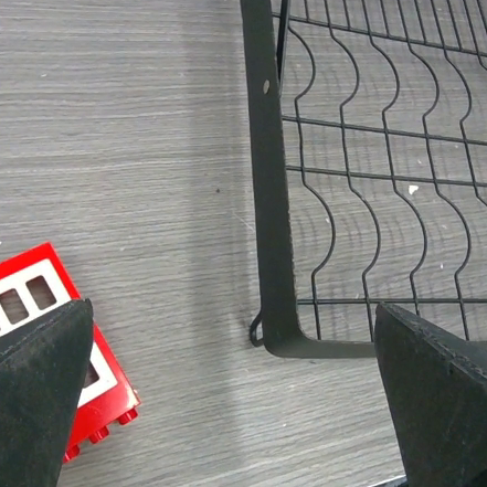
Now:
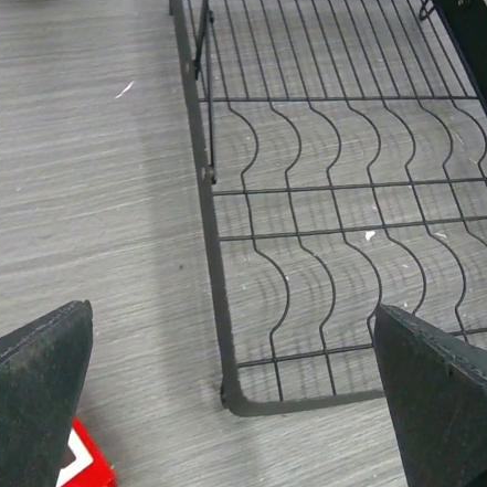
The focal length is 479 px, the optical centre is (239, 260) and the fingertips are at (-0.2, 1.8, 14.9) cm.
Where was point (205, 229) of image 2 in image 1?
[258, 156]
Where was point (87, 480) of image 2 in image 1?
[107, 405]
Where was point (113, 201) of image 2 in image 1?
[149, 107]
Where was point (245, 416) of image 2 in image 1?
[278, 357]
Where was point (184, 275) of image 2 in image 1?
[221, 200]
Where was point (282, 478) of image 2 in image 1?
[305, 426]
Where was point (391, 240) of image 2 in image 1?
[439, 197]
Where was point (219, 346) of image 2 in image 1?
[258, 279]
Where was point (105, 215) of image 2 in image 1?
[139, 122]
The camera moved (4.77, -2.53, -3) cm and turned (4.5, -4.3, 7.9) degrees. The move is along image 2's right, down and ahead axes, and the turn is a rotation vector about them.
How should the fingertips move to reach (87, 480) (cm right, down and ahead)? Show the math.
Match in image 1: (107, 405)
Lens distortion: small
Without the rotation = (107, 405) rotated by (-4.5, 4.3, -7.9) degrees = (166, 459)
Parallax in x = 166 - 87 = 79 px
Pixels from centre = 166 - 239 = -73 px
Depth = (focal length * move right - pixels from centre * move ahead) / parallax = (479 * 4.77 - (-73) * (-3)) / 79 = (2284.83 - 219) / 79 = 2065.83 / 79 = 26.1 cm
Right of the camera = (x - centre x) * depth / focal length = (87 - 239) * 26.1 / 479 = -8.3 cm
Down from the camera = (y - centre y) * depth / focal length = (480 - 260) * 26.1 / 479 = 12.0 cm
From the fingertips = (right, down, depth) - fingertips = (-8.3, 12.0, 26.1) - (-0.2, 1.8, 14.9) = (-8.1, 10.2, 11.2) cm
Between the fingers? no
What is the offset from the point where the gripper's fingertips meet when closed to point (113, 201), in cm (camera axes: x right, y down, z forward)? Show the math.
Match in image 1: (149, 107)
Lens distortion: small
Without the rotation = (149, 107) rotated by (-4.5, 4.3, -7.9) degrees = (170, 160)
Parallax in x = 170 - 113 = 57 px
Pixels from centre = 170 - 239 = -69 px
Depth = (focal length * move right - pixels from centre * move ahead) / parallax = (479 * 4.77 - (-69) * (-3)) / 57 = (2284.83 - 207) / 57 = 2077.83 / 57 = 36.5 cm
Right of the camera = (x - centre x) * depth / focal length = (113 - 239) * 36.5 / 479 = -9.6 cm
Down from the camera = (y - centre y) * depth / focal length = (201 - 260) * 36.5 / 479 = -4.5 cm
From the fingertips = (right, down, depth) - fingertips = (-9.6, -4.5, 36.5) - (-0.2, 1.8, 14.9) = (-9.4, -6.3, 21.6) cm
Between the fingers? no
